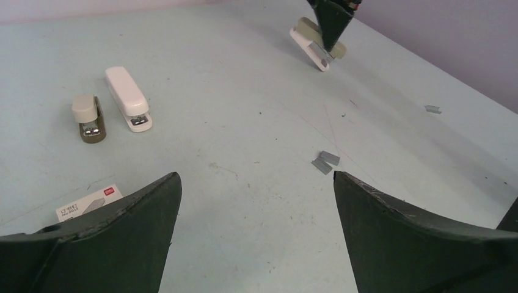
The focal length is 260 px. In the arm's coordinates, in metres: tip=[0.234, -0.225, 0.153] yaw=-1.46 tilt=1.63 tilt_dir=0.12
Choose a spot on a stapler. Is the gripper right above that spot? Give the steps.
Stapler: pixel (128, 96)
Going straight down, the gripper lands at: (234, 266)
Offset right in the picture ≈ -0.146 m
Offset up in the picture ≈ 0.177 m
Picture right, in the arm's axes = (cos(yaw), sin(yaw)) = (cos(-1.46), sin(-1.46)) = (0.111, -0.994)
Picture up, in the arm's axes = (-sin(yaw), cos(yaw)) = (0.994, 0.111)
Move = offset right × picture right + offset up × picture up = -0.146 × (0.111, -0.994) + 0.177 × (0.994, 0.111) = (0.160, 0.165) m
New position = tip + move = (0.234, -0.225) + (0.160, 0.165) = (0.394, -0.060) m
Length of the move = √(0.160² + 0.165²) = 0.230 m
Lined up (within 0.02 m)? 0.230 ≥ 0.02, so no
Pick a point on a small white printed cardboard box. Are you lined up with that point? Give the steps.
Small white printed cardboard box: pixel (109, 195)
Going straight down, the gripper lands at: (234, 266)
Offset right in the picture ≈ -0.131 m
Offset up in the picture ≈ 0.054 m
Picture right, in the arm's axes = (cos(yaw), sin(yaw)) = (cos(-1.46), sin(-1.46)) = (0.111, -0.994)
Picture up, in the arm's axes = (-sin(yaw), cos(yaw)) = (0.994, 0.111)
Move = offset right × picture right + offset up × picture up = -0.131 × (0.111, -0.994) + 0.054 × (0.994, 0.111) = (0.039, 0.136) m
New position = tip + move = (0.234, -0.225) + (0.039, 0.136) = (0.273, -0.089) m
Length of the move = √(0.039² + 0.136²) = 0.141 m
Lined up (within 0.02 m)? 0.141 ≥ 0.02, so no
